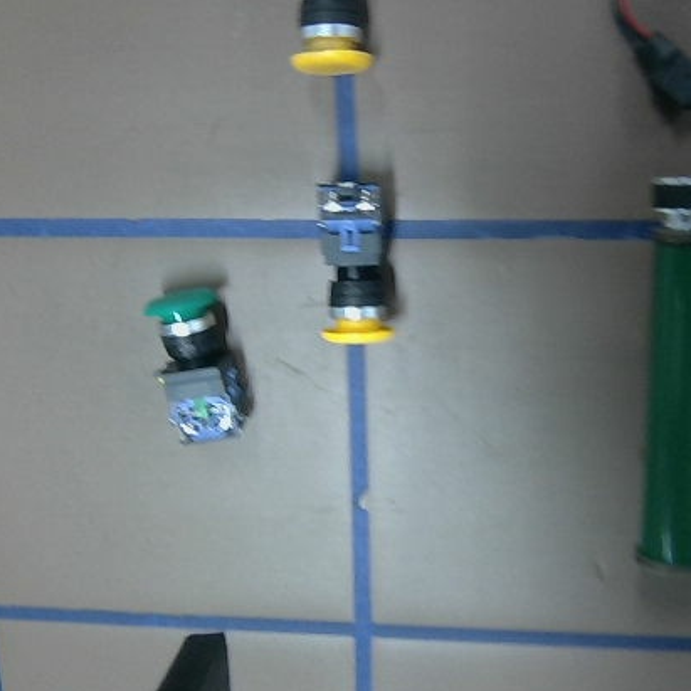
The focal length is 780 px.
Q: which direction should the robot hand go, and how much, to face the green button at <184, 305> straight on
Options: 12.4 centimetres left / 6.1 centimetres up | 12.4 centimetres right / 6.1 centimetres down | 12.4 centimetres left / 6.1 centimetres down | 12.4 centimetres right / 6.1 centimetres up
A: 12.4 centimetres left / 6.1 centimetres up
Q: How far forward along the tool axis does the green button at <184, 305> sit relative to the gripper's fingertips?
Options: 24.4 centimetres | 42.1 centimetres | 14.2 centimetres | 8.2 centimetres
A: 24.4 centimetres
